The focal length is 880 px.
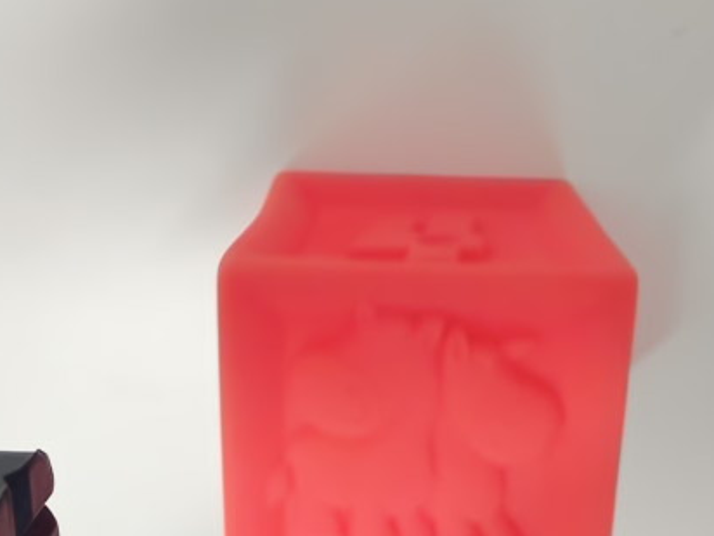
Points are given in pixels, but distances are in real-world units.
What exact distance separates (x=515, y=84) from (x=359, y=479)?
73 mm

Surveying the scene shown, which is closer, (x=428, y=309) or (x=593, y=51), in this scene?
(x=428, y=309)

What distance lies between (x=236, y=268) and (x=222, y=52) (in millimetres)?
56

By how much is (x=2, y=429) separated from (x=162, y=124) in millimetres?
71

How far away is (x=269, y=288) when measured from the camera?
113mm

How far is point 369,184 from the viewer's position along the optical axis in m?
0.154

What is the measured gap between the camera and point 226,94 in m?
0.155

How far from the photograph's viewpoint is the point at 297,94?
154 mm

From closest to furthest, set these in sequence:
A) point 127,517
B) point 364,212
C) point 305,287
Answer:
point 305,287 < point 364,212 < point 127,517

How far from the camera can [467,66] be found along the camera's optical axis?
151 millimetres

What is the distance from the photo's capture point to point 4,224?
0.545ft

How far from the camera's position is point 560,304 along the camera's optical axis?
11.3 centimetres

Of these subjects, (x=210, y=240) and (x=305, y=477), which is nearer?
(x=305, y=477)

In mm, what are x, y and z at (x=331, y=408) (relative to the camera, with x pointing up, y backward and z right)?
(-19, -118, -3)

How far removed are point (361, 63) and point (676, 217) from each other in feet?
0.208

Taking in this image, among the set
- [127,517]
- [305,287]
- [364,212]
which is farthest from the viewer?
[127,517]

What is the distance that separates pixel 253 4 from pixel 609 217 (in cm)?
7.3

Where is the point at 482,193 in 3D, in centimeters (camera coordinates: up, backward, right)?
(1.3, -15.2, 2.2)

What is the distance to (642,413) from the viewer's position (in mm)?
169

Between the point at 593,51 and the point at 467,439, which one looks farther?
the point at 593,51

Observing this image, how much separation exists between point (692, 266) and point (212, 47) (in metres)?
0.095

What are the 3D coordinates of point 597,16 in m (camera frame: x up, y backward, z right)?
(0.043, -0.146, 0.041)

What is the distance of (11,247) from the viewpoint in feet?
0.549
